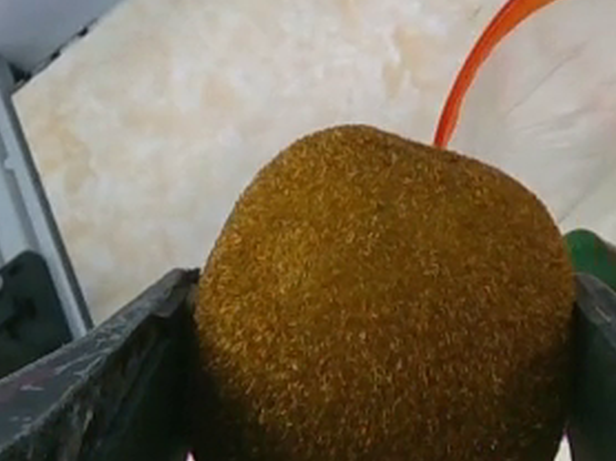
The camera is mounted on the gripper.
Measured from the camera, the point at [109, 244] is 60.1 centimetres away.
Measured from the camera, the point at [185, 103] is 61.0 centimetres away.
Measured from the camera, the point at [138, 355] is 11.2 centimetres away.
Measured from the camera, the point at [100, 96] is 65.1 centimetres away.
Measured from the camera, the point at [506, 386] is 11.3 centimetres away.
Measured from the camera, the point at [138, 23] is 65.8 centimetres away.
